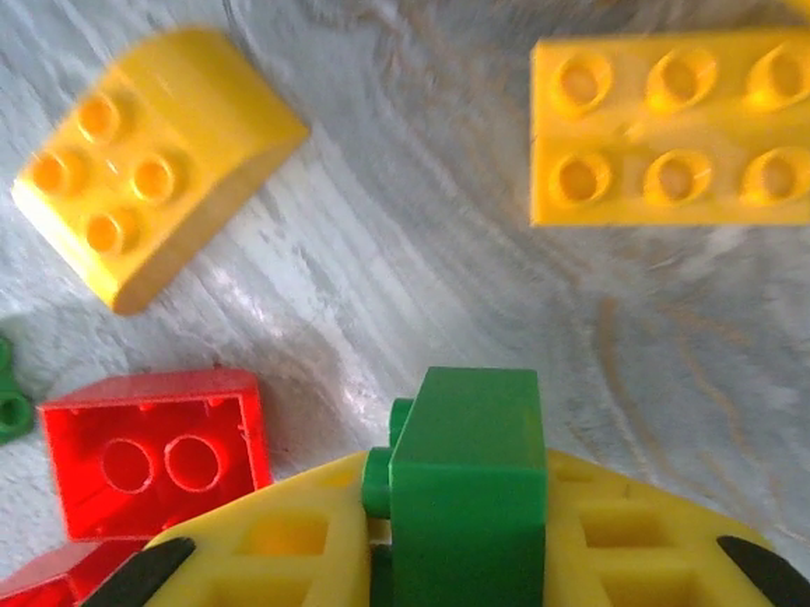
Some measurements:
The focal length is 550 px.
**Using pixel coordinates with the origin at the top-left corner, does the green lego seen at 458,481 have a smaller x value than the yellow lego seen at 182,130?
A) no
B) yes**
A

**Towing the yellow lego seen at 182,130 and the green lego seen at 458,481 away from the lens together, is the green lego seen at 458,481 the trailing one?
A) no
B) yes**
B

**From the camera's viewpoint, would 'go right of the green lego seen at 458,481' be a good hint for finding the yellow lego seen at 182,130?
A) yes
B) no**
B

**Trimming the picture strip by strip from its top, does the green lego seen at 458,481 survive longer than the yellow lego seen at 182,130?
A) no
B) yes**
B

